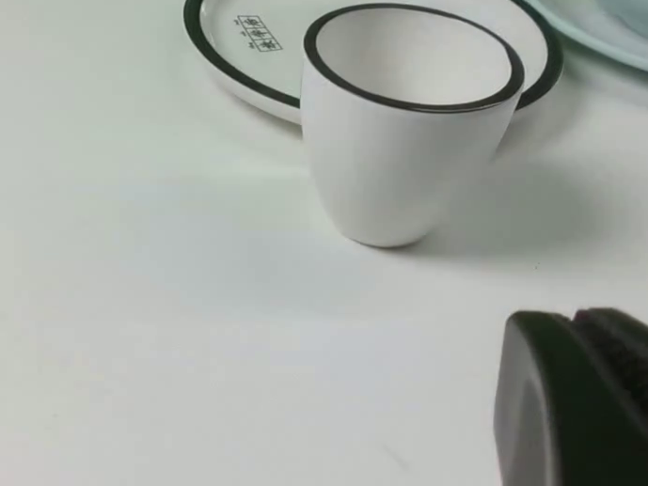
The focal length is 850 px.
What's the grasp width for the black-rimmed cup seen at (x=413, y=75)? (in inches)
Around 2.7 in.
